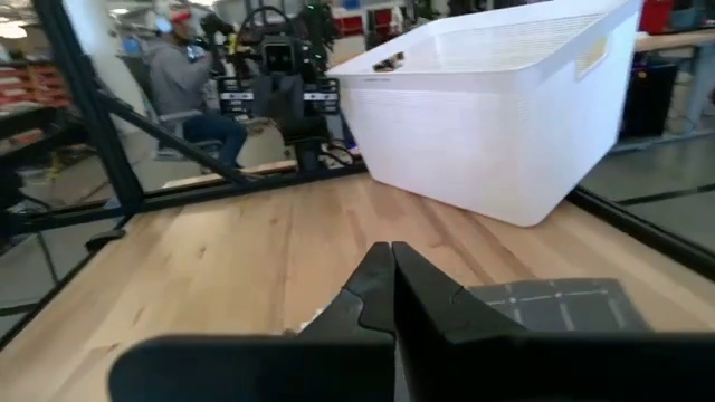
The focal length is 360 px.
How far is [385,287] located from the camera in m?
0.076

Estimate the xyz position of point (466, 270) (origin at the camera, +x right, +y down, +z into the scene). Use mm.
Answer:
(124, 78, 413)

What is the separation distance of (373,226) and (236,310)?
22.3 cm

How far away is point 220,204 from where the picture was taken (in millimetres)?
695

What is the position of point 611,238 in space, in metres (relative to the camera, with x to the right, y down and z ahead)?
(0.304, 0.043, 0.429)

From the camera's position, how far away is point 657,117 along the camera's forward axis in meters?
3.048

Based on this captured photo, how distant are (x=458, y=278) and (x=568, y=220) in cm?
19.3

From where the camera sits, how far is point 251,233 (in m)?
0.564

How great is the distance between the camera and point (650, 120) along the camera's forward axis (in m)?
3.057

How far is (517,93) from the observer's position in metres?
0.375

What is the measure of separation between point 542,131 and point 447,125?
0.364 feet

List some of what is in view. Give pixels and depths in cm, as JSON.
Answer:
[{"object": "towel", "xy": [559, 304], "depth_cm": 26.4}]

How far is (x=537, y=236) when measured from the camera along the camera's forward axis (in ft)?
1.489

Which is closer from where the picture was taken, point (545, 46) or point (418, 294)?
point (418, 294)

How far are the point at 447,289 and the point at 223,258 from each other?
18.99 inches

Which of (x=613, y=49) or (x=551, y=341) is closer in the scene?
(x=551, y=341)

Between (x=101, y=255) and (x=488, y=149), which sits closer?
(x=488, y=149)

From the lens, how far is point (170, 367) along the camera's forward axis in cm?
3.5
